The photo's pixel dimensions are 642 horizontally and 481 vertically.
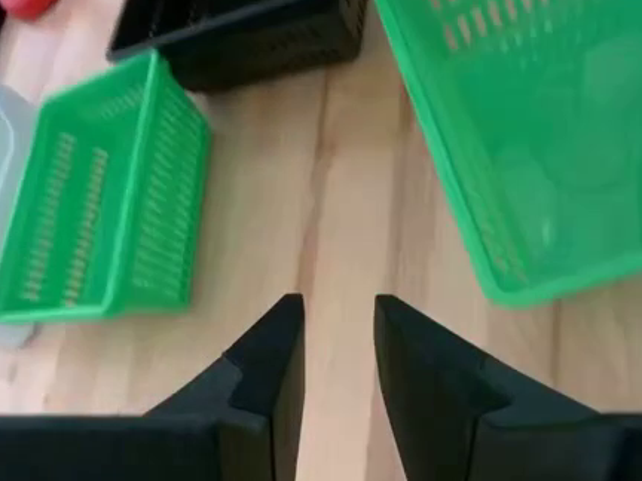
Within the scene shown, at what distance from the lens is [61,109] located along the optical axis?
319 millimetres

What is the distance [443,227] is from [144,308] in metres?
0.156

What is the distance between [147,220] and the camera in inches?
9.89

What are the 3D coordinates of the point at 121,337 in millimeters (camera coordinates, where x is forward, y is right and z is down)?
(308, -131, 64)

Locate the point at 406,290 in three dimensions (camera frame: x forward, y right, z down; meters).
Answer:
(0.226, 0.039, 0.023)

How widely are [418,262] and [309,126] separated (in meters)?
0.109

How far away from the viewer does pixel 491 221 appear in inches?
7.27

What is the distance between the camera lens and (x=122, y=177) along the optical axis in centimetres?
34.6

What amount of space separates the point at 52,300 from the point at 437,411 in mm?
298

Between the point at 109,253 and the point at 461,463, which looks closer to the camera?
the point at 461,463

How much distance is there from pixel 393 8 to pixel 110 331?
0.849 feet

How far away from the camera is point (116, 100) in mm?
308

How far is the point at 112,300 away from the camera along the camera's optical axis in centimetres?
22.8

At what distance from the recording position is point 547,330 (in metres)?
0.194

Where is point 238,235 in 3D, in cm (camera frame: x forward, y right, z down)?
(28.6, -5.0, -0.3)

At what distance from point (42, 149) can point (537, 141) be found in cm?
29.9

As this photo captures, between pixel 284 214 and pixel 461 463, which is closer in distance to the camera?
pixel 461 463

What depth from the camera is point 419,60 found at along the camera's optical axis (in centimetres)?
20.9

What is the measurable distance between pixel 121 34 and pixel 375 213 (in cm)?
19.4

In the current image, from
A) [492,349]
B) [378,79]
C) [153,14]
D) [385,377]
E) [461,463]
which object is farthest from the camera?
[153,14]

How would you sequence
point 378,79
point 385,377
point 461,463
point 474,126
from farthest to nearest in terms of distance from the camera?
point 378,79, point 474,126, point 385,377, point 461,463

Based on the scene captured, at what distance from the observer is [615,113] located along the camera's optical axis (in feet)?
0.674
